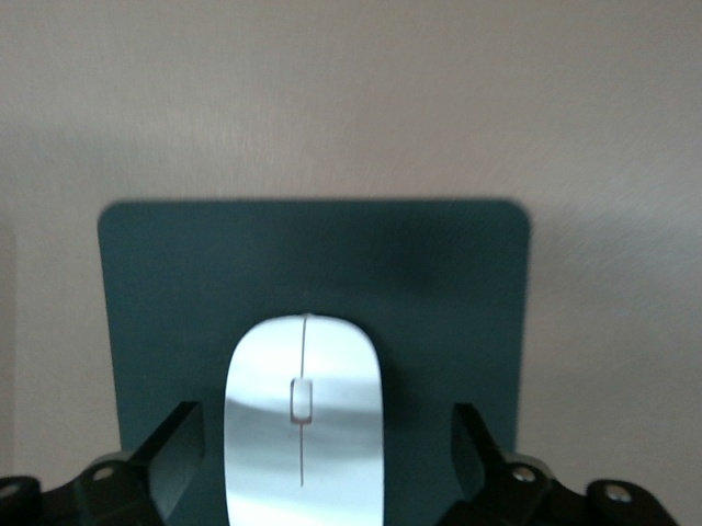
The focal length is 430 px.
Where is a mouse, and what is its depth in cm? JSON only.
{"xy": [303, 391], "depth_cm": 14.4}
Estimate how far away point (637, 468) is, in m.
0.171
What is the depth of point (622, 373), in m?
0.165
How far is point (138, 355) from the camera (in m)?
0.168
